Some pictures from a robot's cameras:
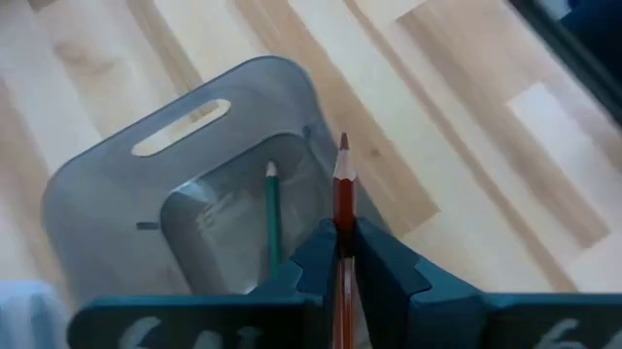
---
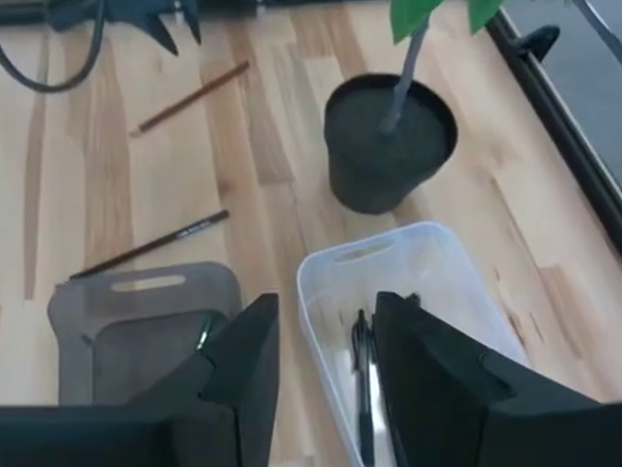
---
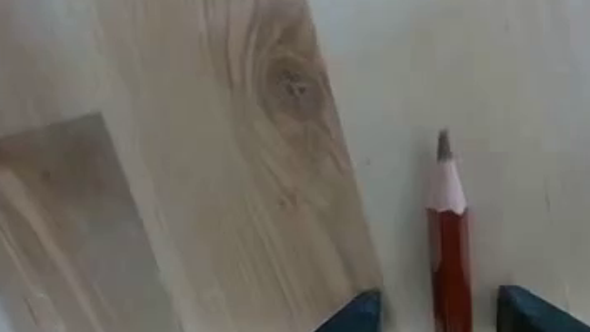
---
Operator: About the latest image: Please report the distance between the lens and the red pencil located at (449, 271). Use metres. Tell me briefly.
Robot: Roughly 0.101 meters.
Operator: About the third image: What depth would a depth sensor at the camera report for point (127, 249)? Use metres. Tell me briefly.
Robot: Depth: 0.116 meters.
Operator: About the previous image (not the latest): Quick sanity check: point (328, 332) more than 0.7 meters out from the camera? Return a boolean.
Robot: false
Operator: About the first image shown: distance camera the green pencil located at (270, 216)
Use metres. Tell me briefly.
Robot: Estimated at 0.222 meters.
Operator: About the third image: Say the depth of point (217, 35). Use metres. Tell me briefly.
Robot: Roughly 0.106 meters from the viewpoint.
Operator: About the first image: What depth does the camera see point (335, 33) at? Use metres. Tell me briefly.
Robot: About 0.251 meters from the camera.
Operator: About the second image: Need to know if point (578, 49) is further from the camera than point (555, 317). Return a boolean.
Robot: true
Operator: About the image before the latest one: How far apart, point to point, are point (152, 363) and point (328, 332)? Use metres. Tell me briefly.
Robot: Looks like 0.156 meters.
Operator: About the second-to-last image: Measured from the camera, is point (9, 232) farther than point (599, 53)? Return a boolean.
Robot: false
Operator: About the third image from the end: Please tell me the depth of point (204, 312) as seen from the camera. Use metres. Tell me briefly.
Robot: That's 0.036 meters.
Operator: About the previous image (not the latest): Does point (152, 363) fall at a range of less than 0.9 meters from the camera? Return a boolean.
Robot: true
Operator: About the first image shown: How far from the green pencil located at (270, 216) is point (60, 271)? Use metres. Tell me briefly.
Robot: Somewhere around 0.157 meters.
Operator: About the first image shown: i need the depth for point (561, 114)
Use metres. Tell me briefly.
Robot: 0.233 meters or so.
